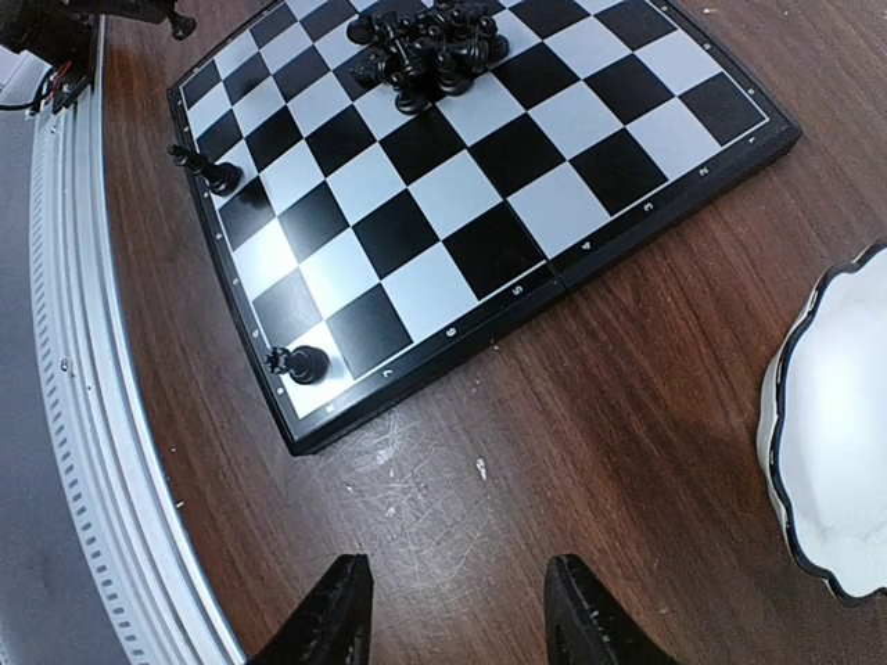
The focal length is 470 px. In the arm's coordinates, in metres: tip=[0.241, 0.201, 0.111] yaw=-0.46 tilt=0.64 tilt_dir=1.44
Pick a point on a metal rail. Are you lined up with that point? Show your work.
Metal rail: at (83, 417)
Where the gripper would land if lowered vertically: (514, 499)
Offset right in the image ≈ -0.301 m
Offset up in the image ≈ 0.026 m
Image right, in the arm's axes = (cos(yaw), sin(yaw)) = (cos(-0.46), sin(-0.46)) = (0.896, -0.444)
Image up, in the arm's axes = (-sin(yaw), cos(yaw)) = (0.444, 0.896)
Move = offset right × image right + offset up × image up = -0.301 × (0.896, -0.444) + 0.026 × (0.444, 0.896) = (-0.258, 0.157) m
Goal = tip + move = (0.241, 0.201) + (-0.258, 0.157) = (-0.017, 0.358) m
Length of the move = √((-0.258)² + 0.157²) = 0.302 m
Lined up (within 0.02 m)? 0.302 ≥ 0.02, so no
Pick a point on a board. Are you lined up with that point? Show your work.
Board: at (485, 208)
Where the gripper would land if lowered vertically: (514, 499)
Offset right in the image ≈ -0.006 m
Offset up in the image ≈ 0.122 m
Image right, in the arm's axes = (cos(yaw), sin(yaw)) = (cos(-0.46), sin(-0.46)) = (0.896, -0.444)
Image up, in the arm's axes = (-sin(yaw), cos(yaw)) = (0.444, 0.896)
Move = offset right × image right + offset up × image up = -0.006 × (0.896, -0.444) + 0.122 × (0.444, 0.896) = (0.049, 0.112) m
Goal = tip + move = (0.241, 0.201) + (0.049, 0.112) = (0.290, 0.313) m
Length of the move = √(0.049² + 0.112²) = 0.122 m
Lined up (within 0.02 m)? 0.122 ≥ 0.02, so no
